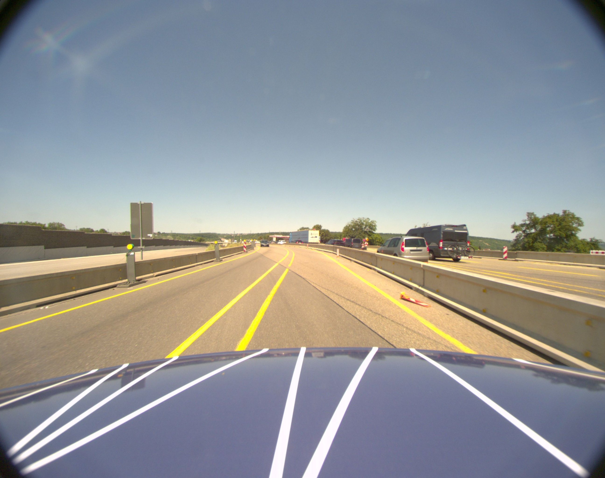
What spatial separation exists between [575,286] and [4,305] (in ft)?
51.9

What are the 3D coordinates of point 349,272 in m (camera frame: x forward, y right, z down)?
(9.94, 2.16, 1.47)

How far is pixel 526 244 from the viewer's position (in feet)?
158

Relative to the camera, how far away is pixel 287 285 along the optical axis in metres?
7.42

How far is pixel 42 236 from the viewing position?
32923mm

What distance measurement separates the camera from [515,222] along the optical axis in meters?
50.7

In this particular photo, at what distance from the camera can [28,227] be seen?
101ft

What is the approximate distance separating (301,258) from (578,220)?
64161 mm

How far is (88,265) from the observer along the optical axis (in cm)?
2108

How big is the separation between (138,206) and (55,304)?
736cm

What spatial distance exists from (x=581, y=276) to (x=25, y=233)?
183 ft

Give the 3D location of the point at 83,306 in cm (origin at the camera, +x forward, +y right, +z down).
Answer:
(571, -592, 175)

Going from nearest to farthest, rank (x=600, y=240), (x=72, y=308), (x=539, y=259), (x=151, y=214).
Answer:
(x=72, y=308) → (x=151, y=214) → (x=539, y=259) → (x=600, y=240)

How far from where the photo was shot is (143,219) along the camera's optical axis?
11.6m

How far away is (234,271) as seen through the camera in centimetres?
1111

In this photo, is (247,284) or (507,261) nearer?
(247,284)

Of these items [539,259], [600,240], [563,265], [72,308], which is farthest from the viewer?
[600,240]

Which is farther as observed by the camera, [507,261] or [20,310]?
[507,261]

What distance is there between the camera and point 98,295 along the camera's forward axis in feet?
22.3

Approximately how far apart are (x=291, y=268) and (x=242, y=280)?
3.46m

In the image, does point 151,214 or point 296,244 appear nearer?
point 151,214

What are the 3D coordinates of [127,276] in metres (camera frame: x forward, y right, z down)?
(7.56, -6.26, 1.24)

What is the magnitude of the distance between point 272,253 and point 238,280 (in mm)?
14562
